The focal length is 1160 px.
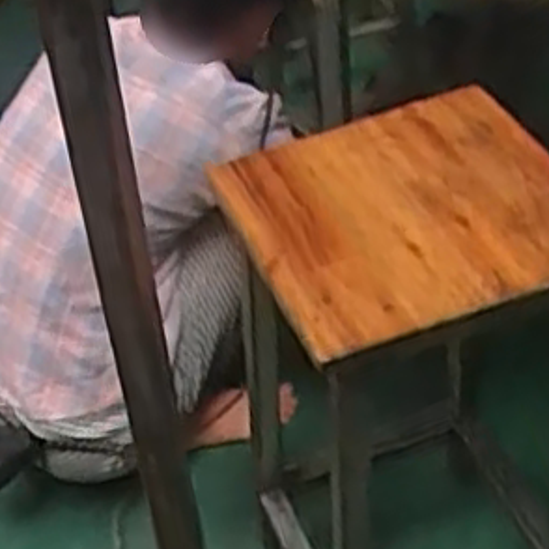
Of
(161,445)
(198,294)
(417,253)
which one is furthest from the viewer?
(198,294)

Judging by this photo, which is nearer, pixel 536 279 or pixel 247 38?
pixel 536 279

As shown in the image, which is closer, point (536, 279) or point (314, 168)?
point (536, 279)

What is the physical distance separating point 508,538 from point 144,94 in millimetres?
731

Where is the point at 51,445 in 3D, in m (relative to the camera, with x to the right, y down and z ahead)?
(-0.287, 0.220, 1.488)

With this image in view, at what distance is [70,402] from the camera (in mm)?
1449

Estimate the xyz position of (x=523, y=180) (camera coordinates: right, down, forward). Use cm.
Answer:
(23.5, -8.9, 110.3)

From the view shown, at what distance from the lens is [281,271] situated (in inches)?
41.60

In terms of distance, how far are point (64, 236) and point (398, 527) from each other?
0.590m

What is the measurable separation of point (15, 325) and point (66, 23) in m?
0.866

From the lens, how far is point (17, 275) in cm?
142.6

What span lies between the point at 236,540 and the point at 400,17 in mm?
1151

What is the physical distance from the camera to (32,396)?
4.780 feet

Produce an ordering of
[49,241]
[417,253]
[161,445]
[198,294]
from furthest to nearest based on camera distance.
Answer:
[198,294] > [49,241] > [417,253] > [161,445]

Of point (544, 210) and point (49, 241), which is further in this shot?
point (49, 241)

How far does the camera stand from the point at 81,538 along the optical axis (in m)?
1.548

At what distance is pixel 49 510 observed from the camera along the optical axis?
159.6 centimetres

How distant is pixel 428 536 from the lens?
152.6 cm

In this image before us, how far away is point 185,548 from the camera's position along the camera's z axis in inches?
39.07

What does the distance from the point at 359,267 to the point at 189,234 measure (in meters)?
0.467

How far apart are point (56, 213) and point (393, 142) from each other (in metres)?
0.420

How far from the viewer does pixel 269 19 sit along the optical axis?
1.415 meters

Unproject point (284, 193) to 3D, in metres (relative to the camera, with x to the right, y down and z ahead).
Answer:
(0.010, -0.078, 1.114)
